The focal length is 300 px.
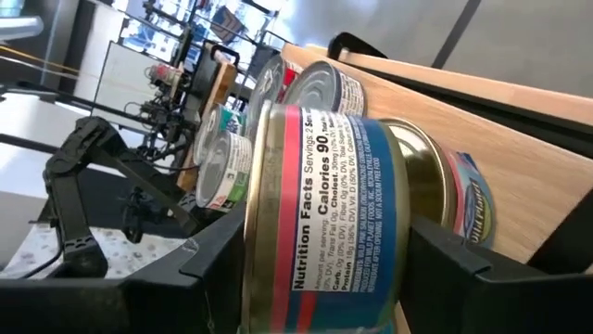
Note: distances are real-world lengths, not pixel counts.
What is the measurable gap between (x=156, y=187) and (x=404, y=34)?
168.4 cm

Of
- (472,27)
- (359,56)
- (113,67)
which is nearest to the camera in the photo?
(359,56)

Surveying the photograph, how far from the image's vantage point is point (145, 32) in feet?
12.473

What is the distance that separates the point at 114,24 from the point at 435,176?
4.859 meters

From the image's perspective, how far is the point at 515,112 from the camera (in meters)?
0.272

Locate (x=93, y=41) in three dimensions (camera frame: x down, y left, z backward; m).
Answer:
(-1.609, 2.614, -3.876)

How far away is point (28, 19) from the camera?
3521mm

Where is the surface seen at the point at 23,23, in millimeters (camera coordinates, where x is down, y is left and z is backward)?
(-1638, 3134, -3465)

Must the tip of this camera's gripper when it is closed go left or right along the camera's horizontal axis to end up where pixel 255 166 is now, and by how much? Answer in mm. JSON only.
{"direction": "left", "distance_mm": 21}

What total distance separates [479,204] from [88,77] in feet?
15.720

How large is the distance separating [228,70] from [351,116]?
1518 millimetres

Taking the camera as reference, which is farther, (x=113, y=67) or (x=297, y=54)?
(x=113, y=67)

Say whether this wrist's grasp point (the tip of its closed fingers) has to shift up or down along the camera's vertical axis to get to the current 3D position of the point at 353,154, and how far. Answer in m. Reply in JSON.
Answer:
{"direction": "up", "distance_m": 0.022}

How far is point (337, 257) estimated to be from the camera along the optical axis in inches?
3.12

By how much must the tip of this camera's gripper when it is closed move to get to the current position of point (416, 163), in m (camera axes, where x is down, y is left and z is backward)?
(-0.019, -0.041, -0.019)

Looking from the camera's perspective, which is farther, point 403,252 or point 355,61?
point 355,61

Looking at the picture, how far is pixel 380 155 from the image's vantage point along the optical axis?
8.8cm

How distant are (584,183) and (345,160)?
9.7 centimetres

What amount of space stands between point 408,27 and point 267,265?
1.966 meters

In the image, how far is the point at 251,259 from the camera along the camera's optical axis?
79 millimetres

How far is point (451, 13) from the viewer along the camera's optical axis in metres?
1.485

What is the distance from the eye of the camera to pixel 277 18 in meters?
3.950

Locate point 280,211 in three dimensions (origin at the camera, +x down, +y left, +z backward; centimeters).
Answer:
(1.2, 0.4, -7.8)

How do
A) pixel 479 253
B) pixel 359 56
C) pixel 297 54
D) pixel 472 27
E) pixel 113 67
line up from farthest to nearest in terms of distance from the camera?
pixel 113 67, pixel 472 27, pixel 359 56, pixel 297 54, pixel 479 253

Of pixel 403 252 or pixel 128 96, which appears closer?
pixel 403 252

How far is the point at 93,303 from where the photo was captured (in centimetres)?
3.4

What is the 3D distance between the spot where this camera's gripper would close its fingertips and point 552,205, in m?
0.091
